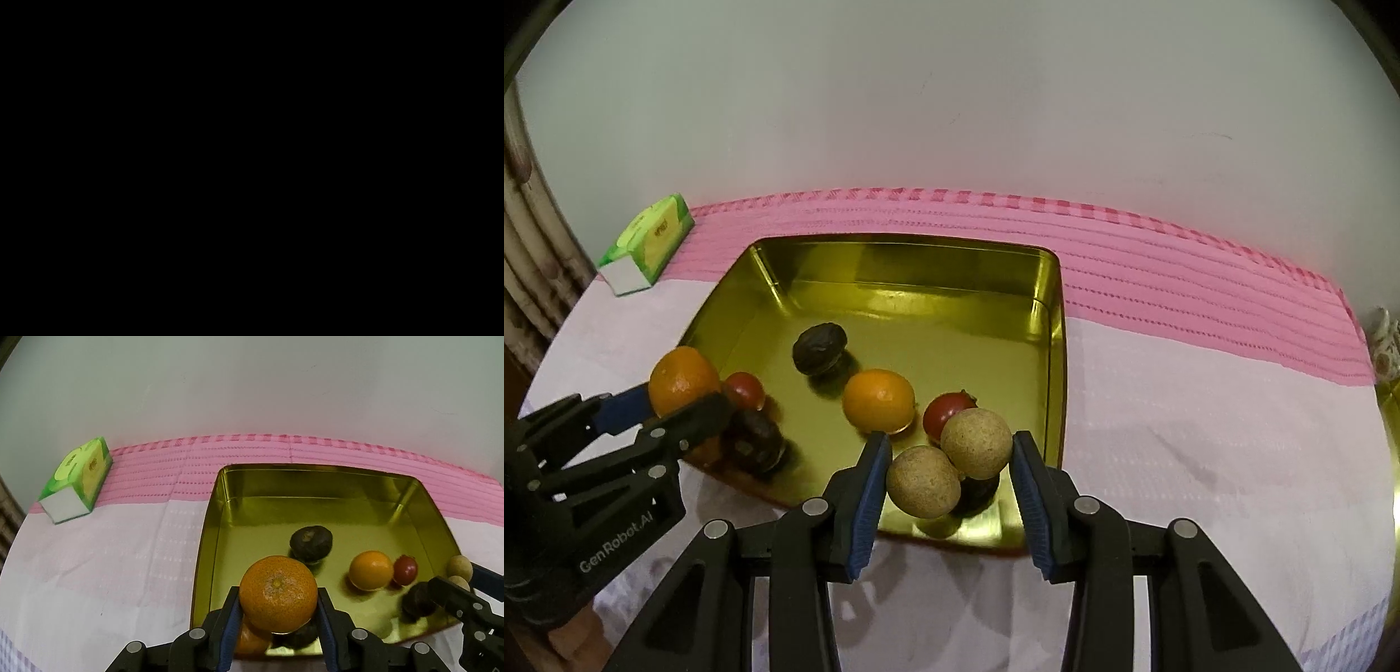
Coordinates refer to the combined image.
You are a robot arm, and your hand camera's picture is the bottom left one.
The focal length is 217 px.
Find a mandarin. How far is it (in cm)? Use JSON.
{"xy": [278, 593], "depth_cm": 9.6}
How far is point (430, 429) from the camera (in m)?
0.301
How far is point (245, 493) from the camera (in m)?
0.244
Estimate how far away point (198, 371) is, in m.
0.244
